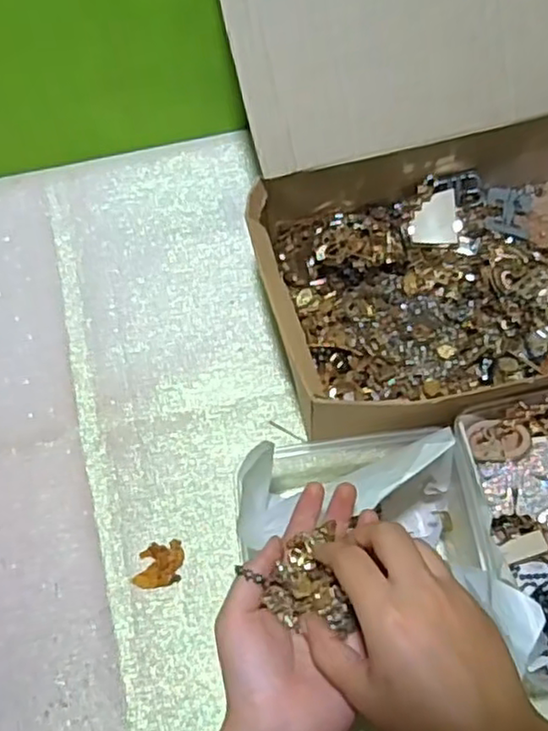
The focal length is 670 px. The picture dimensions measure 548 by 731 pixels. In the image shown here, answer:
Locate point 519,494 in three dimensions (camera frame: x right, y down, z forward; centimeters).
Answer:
(17.0, 9.0, 45.1)

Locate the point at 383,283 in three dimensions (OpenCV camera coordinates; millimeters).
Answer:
(94, -68, 577)

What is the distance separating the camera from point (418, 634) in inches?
11.32

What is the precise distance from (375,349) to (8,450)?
30.8cm

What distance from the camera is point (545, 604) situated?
18.01 inches

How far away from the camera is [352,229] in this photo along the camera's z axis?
1.923ft

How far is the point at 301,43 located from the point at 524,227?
247 millimetres

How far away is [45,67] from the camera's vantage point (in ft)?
1.918

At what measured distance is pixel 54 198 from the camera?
2.124ft

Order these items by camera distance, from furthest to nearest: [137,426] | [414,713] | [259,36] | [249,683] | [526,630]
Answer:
1. [137,426]
2. [259,36]
3. [526,630]
4. [249,683]
5. [414,713]

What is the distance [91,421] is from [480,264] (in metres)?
0.350

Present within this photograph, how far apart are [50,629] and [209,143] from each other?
448 mm

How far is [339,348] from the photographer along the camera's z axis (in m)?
0.546

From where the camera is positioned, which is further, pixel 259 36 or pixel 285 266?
pixel 285 266

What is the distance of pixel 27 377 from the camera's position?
57.8cm

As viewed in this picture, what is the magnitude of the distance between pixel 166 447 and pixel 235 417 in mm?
61

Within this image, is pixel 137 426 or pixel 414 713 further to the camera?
pixel 137 426

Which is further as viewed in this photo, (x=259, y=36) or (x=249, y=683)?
(x=259, y=36)

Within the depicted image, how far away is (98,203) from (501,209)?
0.365m

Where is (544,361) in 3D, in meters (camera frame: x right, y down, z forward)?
(0.211, -0.002, 0.518)

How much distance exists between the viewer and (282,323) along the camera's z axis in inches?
18.78

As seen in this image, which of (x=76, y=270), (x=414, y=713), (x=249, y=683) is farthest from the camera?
(x=76, y=270)

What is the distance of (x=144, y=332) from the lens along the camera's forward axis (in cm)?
59.2
